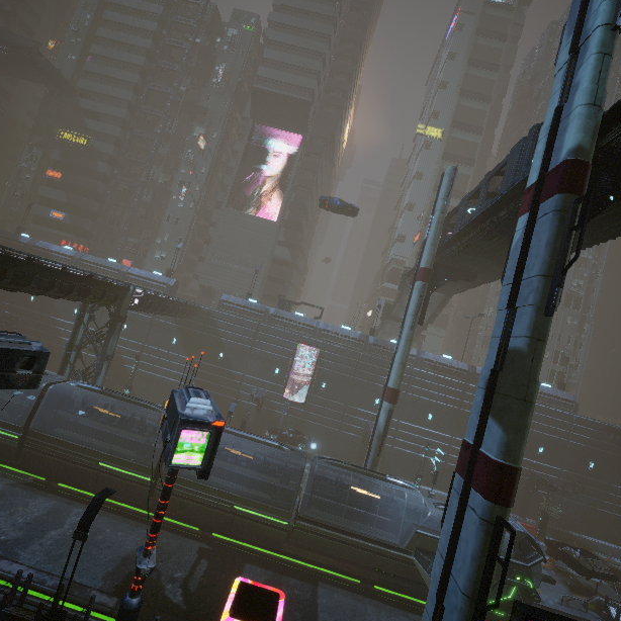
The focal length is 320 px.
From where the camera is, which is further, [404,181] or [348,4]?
[404,181]

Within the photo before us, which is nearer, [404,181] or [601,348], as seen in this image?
[601,348]

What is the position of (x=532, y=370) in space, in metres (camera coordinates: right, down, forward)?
(6.23, 1.69, 8.97)

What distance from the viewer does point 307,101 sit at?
1885 inches

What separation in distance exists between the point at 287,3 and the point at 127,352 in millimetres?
55606

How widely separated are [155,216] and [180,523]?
4908cm

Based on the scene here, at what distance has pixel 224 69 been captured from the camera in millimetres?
53910

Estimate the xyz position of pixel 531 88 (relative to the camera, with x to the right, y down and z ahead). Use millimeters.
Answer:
(45026, -45165, 65446)

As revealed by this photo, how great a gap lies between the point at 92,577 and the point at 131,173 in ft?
179

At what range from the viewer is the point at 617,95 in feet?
172

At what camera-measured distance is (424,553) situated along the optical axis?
1790 cm

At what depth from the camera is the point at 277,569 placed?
59.9 feet

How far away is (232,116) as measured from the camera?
181 feet

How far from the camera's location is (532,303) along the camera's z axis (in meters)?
9.20

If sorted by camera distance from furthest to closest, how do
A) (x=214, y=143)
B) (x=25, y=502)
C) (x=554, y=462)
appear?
(x=214, y=143), (x=554, y=462), (x=25, y=502)

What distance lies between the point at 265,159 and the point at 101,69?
98.3 feet

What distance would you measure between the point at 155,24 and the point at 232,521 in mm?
68972

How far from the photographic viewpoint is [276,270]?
51888mm

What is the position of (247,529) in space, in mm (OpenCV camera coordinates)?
(-3594, 12501, 18448)

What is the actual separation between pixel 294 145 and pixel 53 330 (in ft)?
178

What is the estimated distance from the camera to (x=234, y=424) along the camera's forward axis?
36.2 m

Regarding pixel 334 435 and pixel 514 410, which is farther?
pixel 334 435

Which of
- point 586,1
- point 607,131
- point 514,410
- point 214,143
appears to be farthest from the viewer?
point 214,143
